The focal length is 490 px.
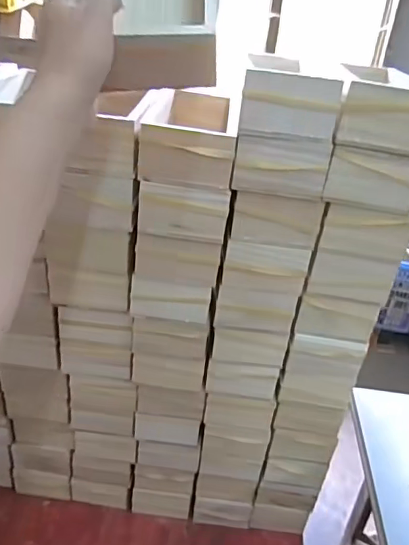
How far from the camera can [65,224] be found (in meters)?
0.588

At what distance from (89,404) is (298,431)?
32.8 centimetres

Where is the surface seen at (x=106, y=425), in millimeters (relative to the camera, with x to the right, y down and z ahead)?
(-156, 245, 771)

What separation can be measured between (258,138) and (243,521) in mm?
673

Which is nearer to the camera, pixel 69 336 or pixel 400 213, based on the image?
pixel 400 213

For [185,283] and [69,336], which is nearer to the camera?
[185,283]

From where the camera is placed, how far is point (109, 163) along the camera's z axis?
54.6 cm

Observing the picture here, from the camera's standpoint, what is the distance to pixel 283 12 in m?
1.928

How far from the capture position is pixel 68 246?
0.604 meters

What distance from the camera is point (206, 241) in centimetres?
58.3

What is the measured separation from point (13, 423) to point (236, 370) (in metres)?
0.401

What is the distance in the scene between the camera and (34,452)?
0.834 metres

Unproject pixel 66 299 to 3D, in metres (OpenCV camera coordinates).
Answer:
(-0.181, 0.036, 0.646)

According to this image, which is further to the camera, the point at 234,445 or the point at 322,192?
the point at 234,445

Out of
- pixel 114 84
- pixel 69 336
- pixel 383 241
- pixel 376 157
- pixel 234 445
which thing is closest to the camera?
pixel 114 84

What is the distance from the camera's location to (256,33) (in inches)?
77.21

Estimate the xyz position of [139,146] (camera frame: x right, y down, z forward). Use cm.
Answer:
(-6.9, -13.4, 53.3)

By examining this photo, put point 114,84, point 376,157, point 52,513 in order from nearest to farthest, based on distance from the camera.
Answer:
point 114,84 → point 376,157 → point 52,513

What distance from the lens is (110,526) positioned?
0.839m

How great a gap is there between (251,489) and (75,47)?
2.371 feet

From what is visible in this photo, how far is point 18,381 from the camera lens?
29.73 inches

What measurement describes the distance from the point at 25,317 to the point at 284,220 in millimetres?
370

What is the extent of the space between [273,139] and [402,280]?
1.488 meters
